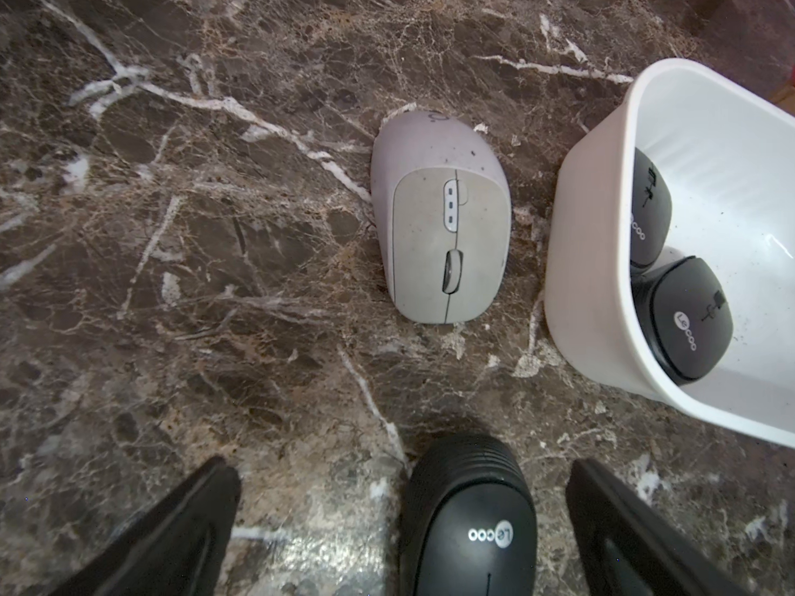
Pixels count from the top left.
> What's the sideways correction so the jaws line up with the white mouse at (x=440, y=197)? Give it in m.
0.017 meters to the right, more or less.
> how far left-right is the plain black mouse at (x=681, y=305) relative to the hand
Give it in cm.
Best guess: 15.4 centimeters to the right.
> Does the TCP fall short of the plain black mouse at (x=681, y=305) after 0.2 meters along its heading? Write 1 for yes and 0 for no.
0
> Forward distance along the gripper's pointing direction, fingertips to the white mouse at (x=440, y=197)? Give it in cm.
Estimated 9.5 centimeters.
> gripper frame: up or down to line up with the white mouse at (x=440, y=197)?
It's up in the gripper's frame.
